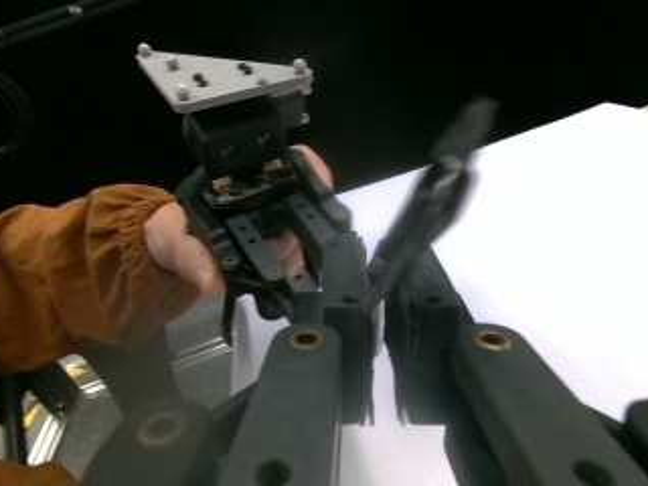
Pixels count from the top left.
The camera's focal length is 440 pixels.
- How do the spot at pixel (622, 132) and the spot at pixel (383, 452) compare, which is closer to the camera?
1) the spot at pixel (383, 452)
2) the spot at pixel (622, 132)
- 1
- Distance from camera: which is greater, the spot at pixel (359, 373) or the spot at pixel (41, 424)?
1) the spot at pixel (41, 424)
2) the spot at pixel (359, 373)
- 1
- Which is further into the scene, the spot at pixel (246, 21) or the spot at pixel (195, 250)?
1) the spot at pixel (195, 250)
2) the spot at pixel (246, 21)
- 2
